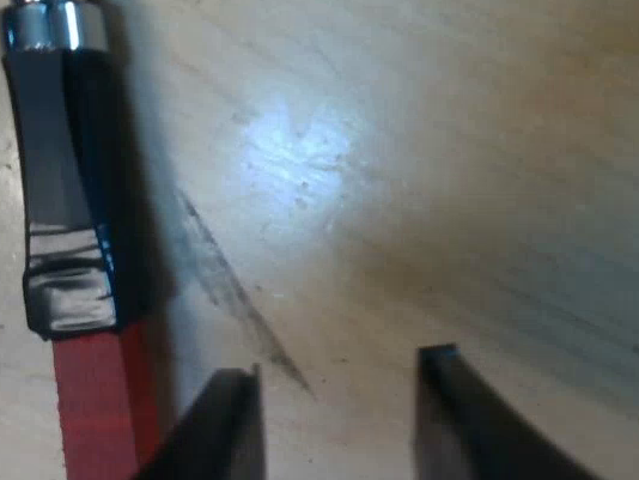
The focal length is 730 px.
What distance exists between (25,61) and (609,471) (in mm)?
185

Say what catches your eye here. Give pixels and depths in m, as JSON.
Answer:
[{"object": "handle", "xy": [62, 186], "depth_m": 0.179}]

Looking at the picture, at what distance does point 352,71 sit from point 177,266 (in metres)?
0.072

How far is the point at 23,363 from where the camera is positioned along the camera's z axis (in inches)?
8.55

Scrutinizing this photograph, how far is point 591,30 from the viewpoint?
183 mm

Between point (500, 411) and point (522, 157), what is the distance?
0.366 ft

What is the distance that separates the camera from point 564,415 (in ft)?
0.659

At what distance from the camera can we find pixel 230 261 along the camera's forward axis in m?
0.204

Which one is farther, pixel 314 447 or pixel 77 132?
pixel 314 447

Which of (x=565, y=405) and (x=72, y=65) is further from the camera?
(x=565, y=405)

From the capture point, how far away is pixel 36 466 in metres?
0.223

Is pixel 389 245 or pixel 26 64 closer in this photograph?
pixel 26 64

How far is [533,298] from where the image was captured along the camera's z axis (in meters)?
0.196

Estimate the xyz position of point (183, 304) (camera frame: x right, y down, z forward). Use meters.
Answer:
(-0.039, 0.018, 0.208)

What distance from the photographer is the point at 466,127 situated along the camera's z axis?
0.624 feet

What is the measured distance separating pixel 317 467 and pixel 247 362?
0.037 meters

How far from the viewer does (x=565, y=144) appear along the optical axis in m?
0.188

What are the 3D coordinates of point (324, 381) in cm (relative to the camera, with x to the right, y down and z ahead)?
(0.2, 4.0, 20.7)
